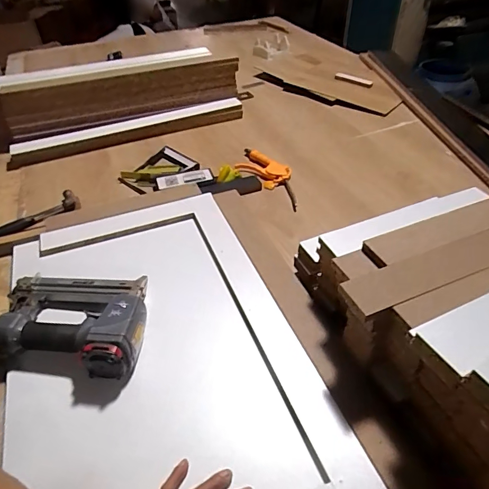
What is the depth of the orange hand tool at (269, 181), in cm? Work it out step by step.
Opposite edges: (234, 164), (296, 210)
Physical span across the view ≈ 16.8 cm
Apparent span = sqrt((296 - 234)^2 + (210 - 164)^2) = 77 px
Focal length ≈ 400 px
Distance from the camera = focal length * physical span / apparent span = 400 * 16.8 / 77 = 87.3 cm
